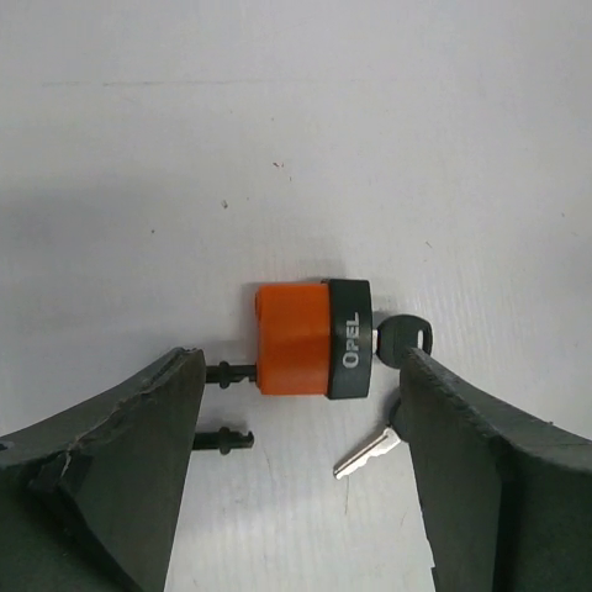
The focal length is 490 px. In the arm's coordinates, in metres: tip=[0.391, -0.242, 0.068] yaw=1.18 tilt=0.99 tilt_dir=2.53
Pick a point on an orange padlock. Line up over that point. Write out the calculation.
Orange padlock: at (296, 339)
Where the gripper would land: (277, 356)
Gap right in the image ≈ 0.007 m
Gap up in the image ≈ 0.006 m
Image right, in the arm's axes = (cos(yaw), sin(yaw)) = (cos(1.18), sin(1.18)) = (0.381, 0.925)
Image up, in the arm's axes = (-sin(yaw), cos(yaw)) = (-0.925, 0.381)
Move = gap right × image right + gap up × image up = 0.007 × (0.381, 0.925) + 0.006 × (-0.925, 0.381) = (-0.003, 0.009) m
Goal = tip + move = (0.391, -0.242) + (-0.003, 0.009) = (0.388, -0.233) m
Length of the move = √((-0.003)² + 0.009²) = 0.009 m
Lined up to begin with (within 0.02 m)? 0.009 < 0.02, so yes
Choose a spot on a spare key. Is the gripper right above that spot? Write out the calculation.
Spare key: at (366, 454)
Where the gripper would land: (277, 356)
Gap right in the image ≈ 0.044 m
Gap up in the image ≈ -0.042 m
Image right, in the arm's axes = (cos(yaw), sin(yaw)) = (cos(1.18), sin(1.18)) = (0.381, 0.925)
Image up, in the arm's axes = (-sin(yaw), cos(yaw)) = (-0.925, 0.381)
Move = gap right × image right + gap up × image up = 0.044 × (0.381, 0.925) + (-0.042) × (-0.925, 0.381) = (0.056, 0.025) m
Goal = tip + move = (0.391, -0.242) + (0.056, 0.025) = (0.447, -0.217) m
Length of the move = √(0.056² + 0.025²) = 0.061 m
Lined up (within 0.02 m)? 0.061 ≥ 0.02, so no
